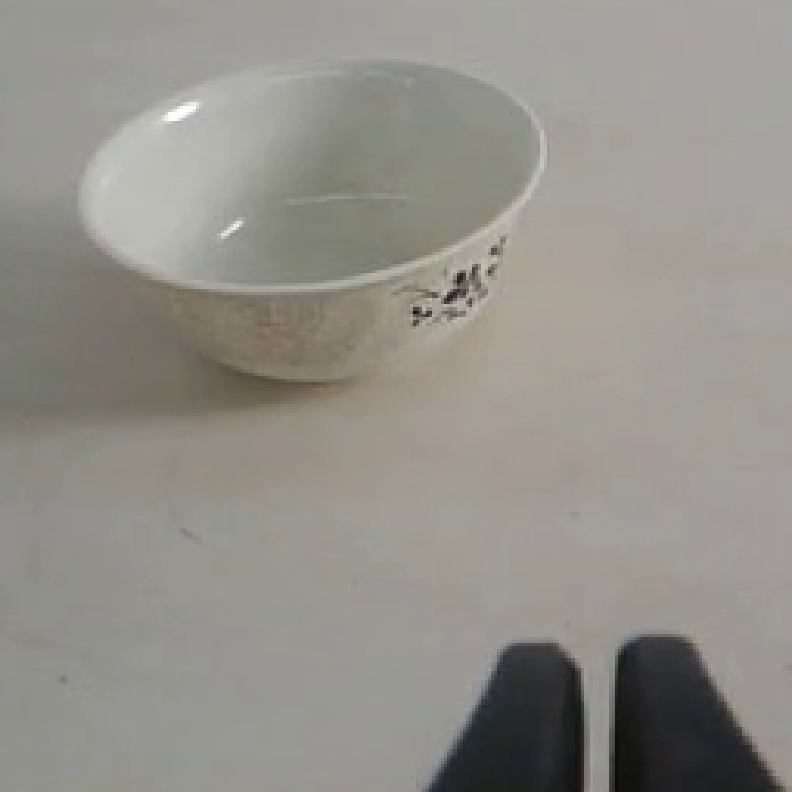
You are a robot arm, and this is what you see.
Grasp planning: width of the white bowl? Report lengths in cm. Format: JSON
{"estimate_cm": 11.0}

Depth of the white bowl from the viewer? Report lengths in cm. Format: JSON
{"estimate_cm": 47.3}

